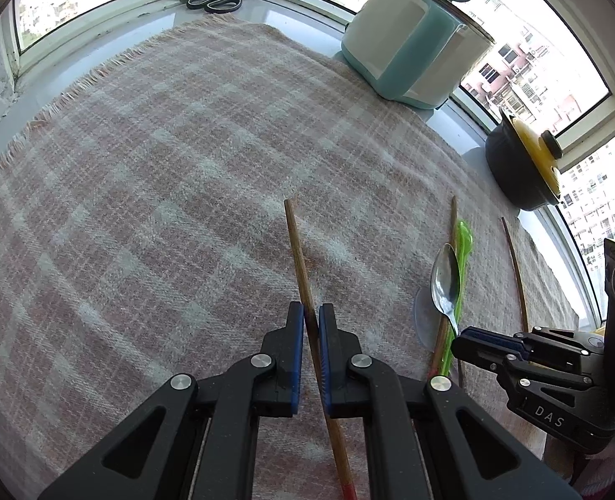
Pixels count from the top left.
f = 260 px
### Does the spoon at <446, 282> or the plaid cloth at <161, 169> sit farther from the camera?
the spoon

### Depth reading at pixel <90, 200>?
~11.7 cm

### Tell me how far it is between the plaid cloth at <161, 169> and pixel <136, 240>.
~5.0 cm

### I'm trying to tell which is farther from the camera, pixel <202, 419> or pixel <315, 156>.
pixel <315, 156>

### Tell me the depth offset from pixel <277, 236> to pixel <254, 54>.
~5.7 cm

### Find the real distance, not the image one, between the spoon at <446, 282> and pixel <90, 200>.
~25.1 cm

